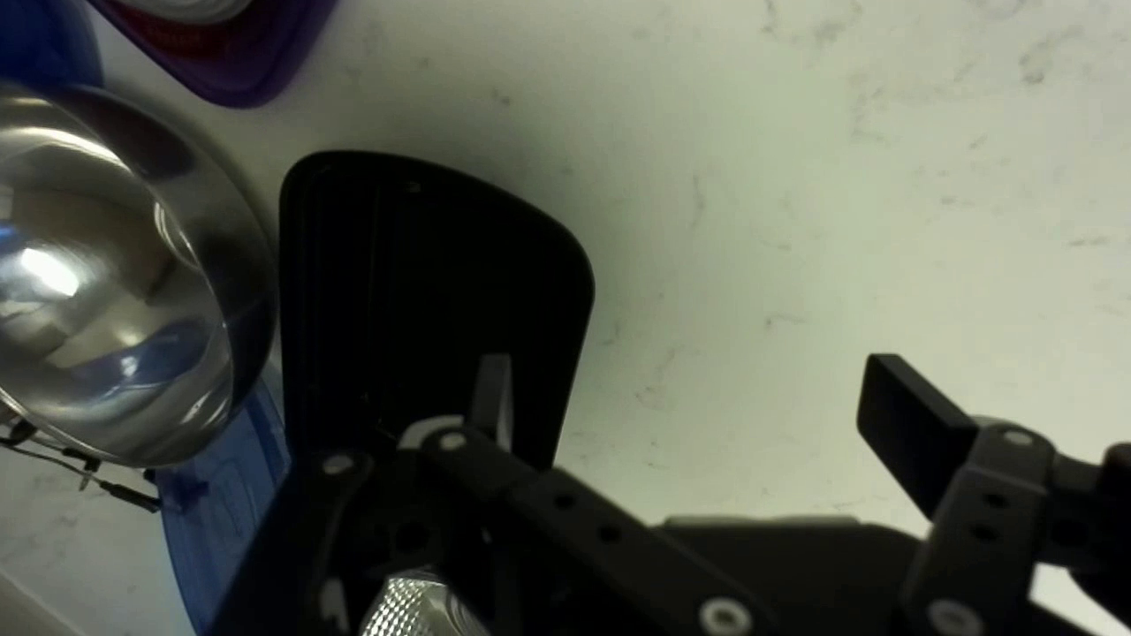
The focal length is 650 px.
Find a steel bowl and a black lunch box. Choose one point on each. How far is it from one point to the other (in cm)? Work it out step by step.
Steel bowl: pixel (125, 283), depth ≈ 35.3 cm
Black lunch box: pixel (434, 283), depth ≈ 34.7 cm
Offset in the image plane ≈ 17.0 cm
Depth offset = 35.3 − 34.7 = 0.6 cm
Straight-line distance = √(offset in the image plane² + depth offset²) = √(17.0² + 0.6²) = 17.0 cm
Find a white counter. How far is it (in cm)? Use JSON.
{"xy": [750, 222], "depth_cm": 28.8}
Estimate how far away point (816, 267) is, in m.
0.29
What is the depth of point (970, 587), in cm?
7.2
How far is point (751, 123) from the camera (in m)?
0.27
